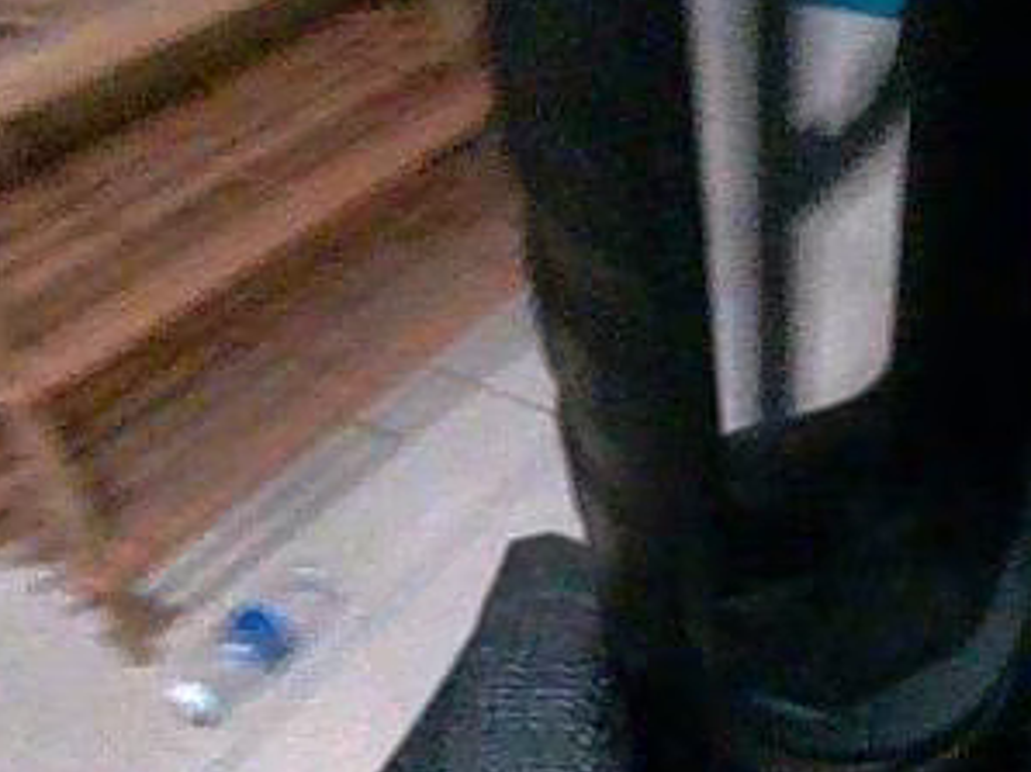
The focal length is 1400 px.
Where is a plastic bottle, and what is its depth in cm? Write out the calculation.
Pixel: (261, 635)
Edges: (176, 711), (326, 577)
Size in pixels = sqrt((326 - 176)^2 + (711 - 577)^2) = 201 px
True size ≈ 15.2 cm
Distance = focal length * true size / size in pixels = 1400 * 15.2 / 201 = 105.9 cm
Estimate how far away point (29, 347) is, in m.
0.908
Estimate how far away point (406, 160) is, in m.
1.084
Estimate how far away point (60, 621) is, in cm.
108.7
